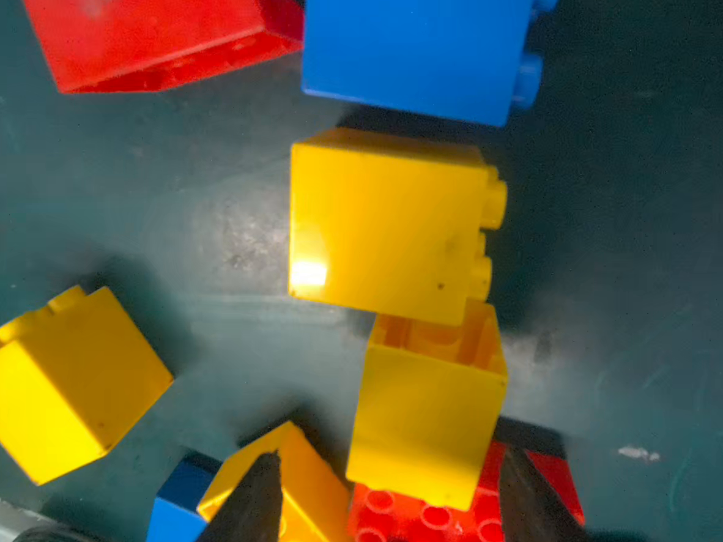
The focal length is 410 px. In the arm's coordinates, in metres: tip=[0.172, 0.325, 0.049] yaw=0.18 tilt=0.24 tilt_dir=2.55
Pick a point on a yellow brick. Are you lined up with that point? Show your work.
Yellow brick: pixel (426, 407)
Spot straight below the gripper: (382, 443)
Offset right in the picture ≈ 0.010 m
Offset up in the picture ≈ 0.011 m
Picture right, in the arm's axes = (cos(yaw), sin(yaw)) = (cos(0.18), sin(0.18)) = (0.984, 0.179)
Picture up, in the arm's axes = (-sin(yaw), cos(yaw)) = (-0.179, 0.984)
Move = offset right × picture right + offset up × picture up = 0.010 × (0.984, 0.179) + 0.011 × (-0.179, 0.984) = (0.008, 0.013) m
Goal = tip + move = (0.172, 0.325) + (0.008, 0.013) = (0.180, 0.338) m
Distance to move = √(0.008² + 0.013²) = 0.015 m
Lined up (within 0.02 m)? 0.015 < 0.02, so yes
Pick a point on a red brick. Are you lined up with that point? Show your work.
Red brick: pixel (426, 524)
Spot straight below the gripper: (382, 443)
Offset right in the picture ≈ 0.011 m
Offset up in the picture ≈ -0.036 m
Picture right, in the arm's axes = (cos(yaw), sin(yaw)) = (cos(0.18), sin(0.18)) = (0.984, 0.179)
Picture up, in the arm's axes = (-sin(yaw), cos(yaw)) = (-0.179, 0.984)
Move = offset right × picture right + offset up × picture up = 0.011 × (0.984, 0.179) + (-0.036) × (-0.179, 0.984) = (0.017, -0.033) m
Goal = tip + move = (0.172, 0.325) + (0.017, -0.033) = (0.189, 0.292) m
Distance to move = √(0.017² + (-0.033)²) = 0.037 m
Lined up (within 0.02 m)? 0.037 ≥ 0.02, so no
